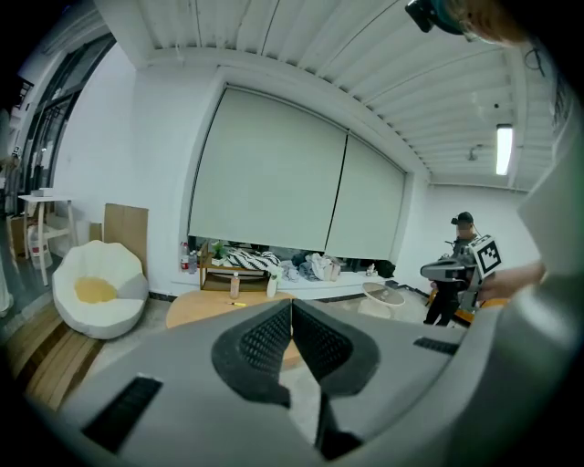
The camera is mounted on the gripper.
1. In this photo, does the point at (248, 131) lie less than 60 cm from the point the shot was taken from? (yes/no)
no
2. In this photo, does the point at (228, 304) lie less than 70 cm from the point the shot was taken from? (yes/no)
no
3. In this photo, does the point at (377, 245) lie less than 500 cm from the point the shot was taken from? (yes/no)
yes
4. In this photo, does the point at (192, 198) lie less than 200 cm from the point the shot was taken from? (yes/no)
yes
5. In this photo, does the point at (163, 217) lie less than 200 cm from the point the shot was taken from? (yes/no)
yes
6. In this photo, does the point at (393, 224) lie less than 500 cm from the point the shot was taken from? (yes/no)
yes
